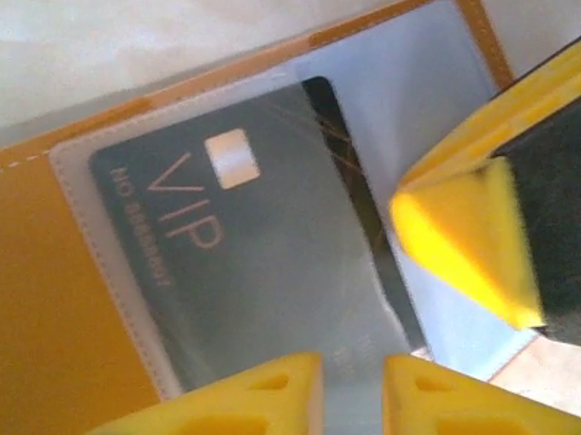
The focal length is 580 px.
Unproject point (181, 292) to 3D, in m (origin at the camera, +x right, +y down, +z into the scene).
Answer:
(-0.021, 0.015, 0.119)

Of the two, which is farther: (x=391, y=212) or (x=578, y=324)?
(x=391, y=212)

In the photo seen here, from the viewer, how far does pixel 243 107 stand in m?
0.13

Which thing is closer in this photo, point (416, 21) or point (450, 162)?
point (450, 162)

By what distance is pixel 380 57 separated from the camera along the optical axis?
0.14 m

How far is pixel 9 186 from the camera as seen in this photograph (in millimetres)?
112

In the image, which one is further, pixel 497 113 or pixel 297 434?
pixel 497 113

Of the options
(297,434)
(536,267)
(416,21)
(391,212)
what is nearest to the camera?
(297,434)

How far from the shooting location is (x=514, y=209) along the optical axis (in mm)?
96

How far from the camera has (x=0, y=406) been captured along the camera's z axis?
0.11m

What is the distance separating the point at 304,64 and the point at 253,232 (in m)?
0.04

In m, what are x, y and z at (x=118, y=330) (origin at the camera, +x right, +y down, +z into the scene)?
(-0.033, 0.022, 0.116)

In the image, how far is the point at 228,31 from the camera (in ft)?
0.44

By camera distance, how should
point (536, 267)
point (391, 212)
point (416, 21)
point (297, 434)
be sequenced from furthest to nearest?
point (416, 21)
point (391, 212)
point (536, 267)
point (297, 434)

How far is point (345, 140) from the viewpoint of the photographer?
0.448 ft

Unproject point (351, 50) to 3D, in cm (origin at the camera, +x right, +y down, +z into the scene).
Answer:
(1.5, -4.2, 14.2)

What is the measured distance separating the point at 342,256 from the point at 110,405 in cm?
5.6

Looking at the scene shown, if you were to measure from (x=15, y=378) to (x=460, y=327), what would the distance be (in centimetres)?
10.2

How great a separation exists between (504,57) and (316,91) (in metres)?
0.07

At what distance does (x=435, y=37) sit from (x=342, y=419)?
0.10 meters

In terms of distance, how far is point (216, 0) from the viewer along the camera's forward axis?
13.3 cm

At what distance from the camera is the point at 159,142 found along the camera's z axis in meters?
0.12
